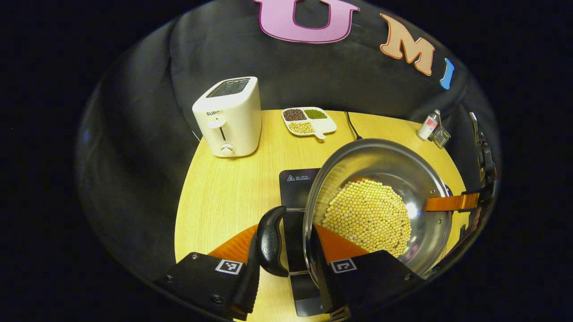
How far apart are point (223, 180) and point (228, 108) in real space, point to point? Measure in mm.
183mm.
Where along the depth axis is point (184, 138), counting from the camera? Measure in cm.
48.9cm.
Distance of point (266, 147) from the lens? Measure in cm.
37.6cm.
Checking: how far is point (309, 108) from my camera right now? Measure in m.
0.469m.
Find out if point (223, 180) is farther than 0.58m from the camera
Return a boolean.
False
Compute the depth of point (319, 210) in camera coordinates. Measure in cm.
18.5cm.
